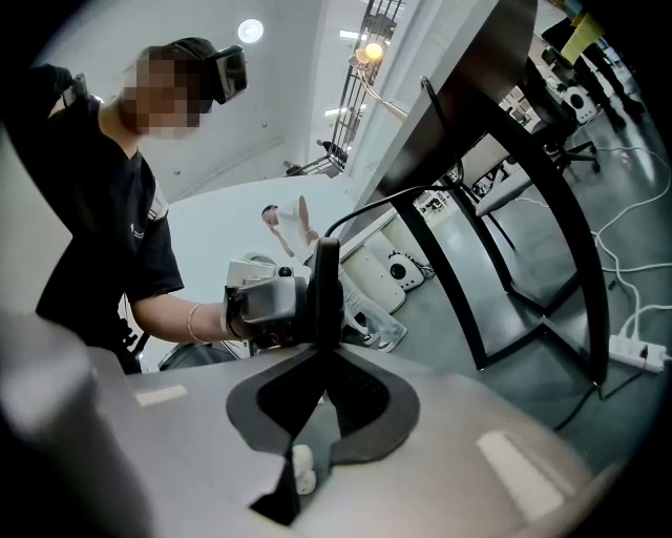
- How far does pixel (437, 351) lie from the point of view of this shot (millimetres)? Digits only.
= 728
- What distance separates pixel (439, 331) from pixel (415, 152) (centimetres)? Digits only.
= 103.4
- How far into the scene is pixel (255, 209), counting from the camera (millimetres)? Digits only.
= 2019
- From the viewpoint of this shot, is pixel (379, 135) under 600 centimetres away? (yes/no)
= yes
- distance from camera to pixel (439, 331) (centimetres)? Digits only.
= 84.2
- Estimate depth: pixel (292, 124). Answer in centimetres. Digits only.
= 416.1
